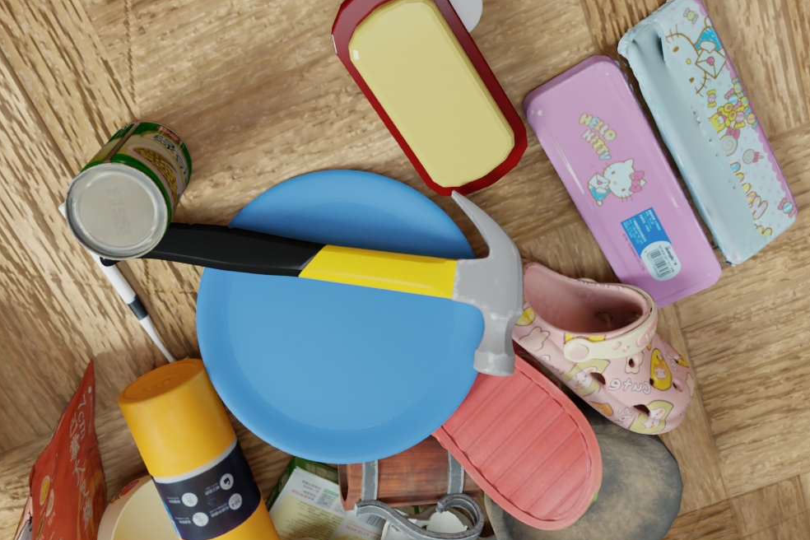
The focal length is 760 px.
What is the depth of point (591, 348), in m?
0.547
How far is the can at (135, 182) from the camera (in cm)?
52.9
